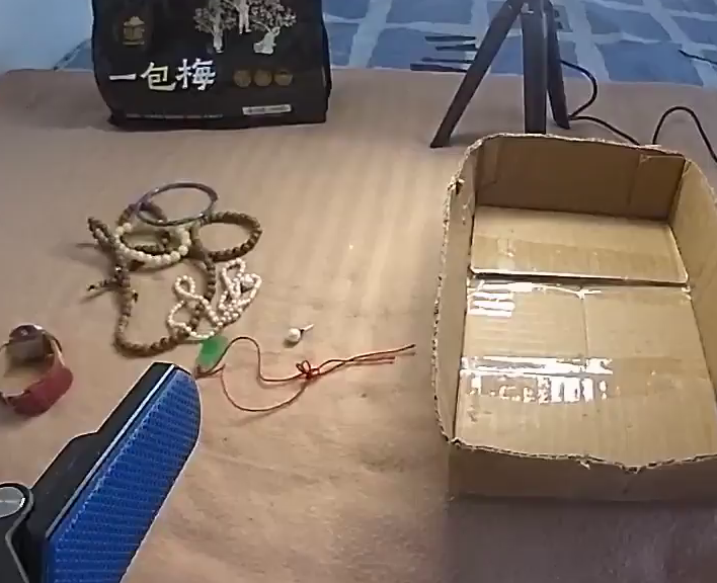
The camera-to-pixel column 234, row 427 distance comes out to 35.4 centimetres.
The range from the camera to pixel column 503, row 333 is 38.1 centimetres.
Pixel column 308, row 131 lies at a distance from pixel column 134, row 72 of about 18.6 centimetres.
